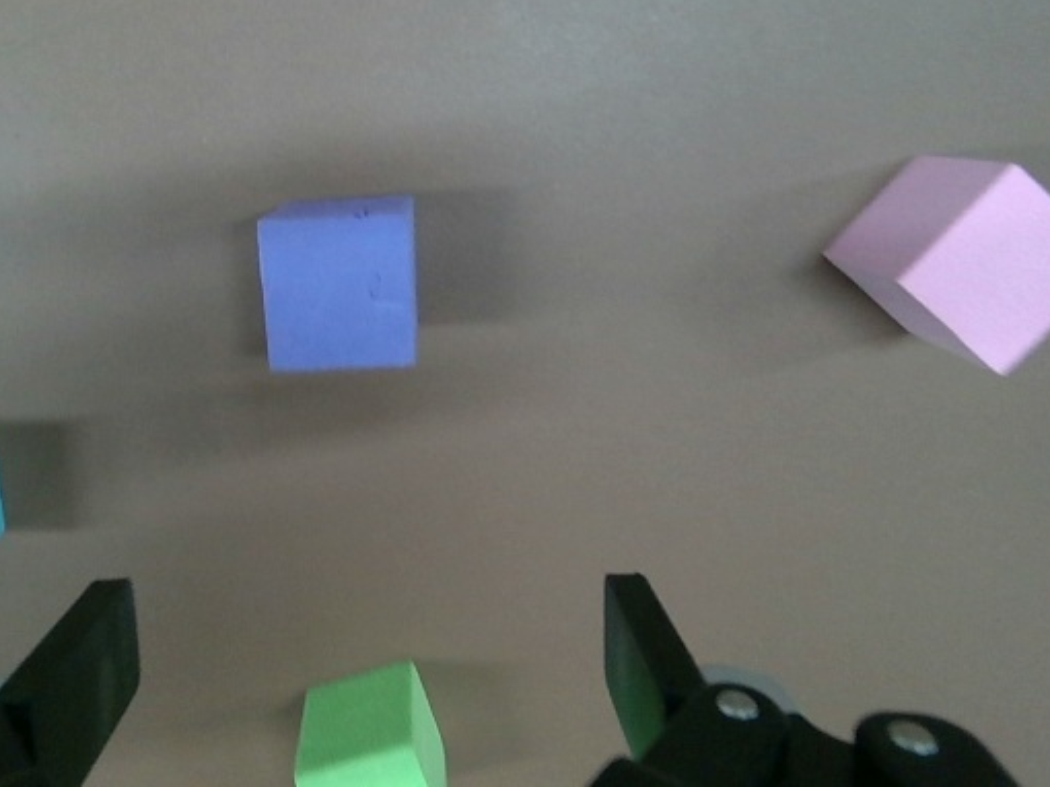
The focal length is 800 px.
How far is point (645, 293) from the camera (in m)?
0.367
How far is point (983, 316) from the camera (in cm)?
30.7
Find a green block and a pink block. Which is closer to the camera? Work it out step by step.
Green block: pixel (367, 724), depth ≈ 38.9 cm
Pink block: pixel (966, 250), depth ≈ 30.2 cm
Comparison: 30.2 < 38.9
Closer to the camera: pink block
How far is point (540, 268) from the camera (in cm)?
36.6
